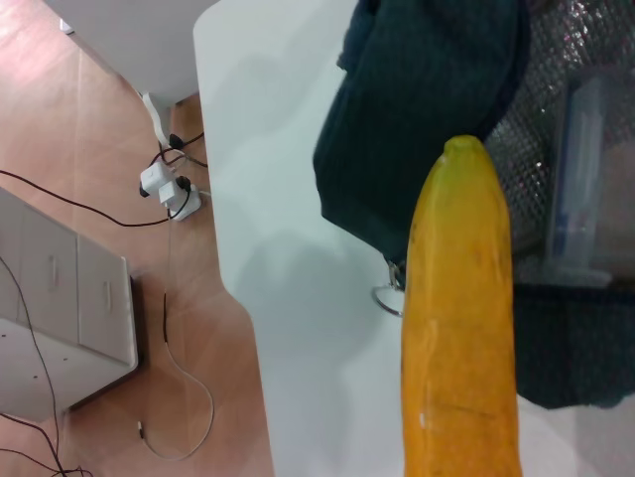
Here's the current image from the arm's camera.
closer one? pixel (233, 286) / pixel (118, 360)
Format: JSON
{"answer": "pixel (233, 286)"}
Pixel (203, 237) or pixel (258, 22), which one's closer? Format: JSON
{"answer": "pixel (258, 22)"}
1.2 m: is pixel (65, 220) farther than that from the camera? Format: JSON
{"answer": true}
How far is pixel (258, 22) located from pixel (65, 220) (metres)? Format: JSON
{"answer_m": 1.75}
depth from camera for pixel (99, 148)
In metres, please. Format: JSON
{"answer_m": 2.29}
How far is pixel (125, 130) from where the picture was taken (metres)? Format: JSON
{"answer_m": 2.26}
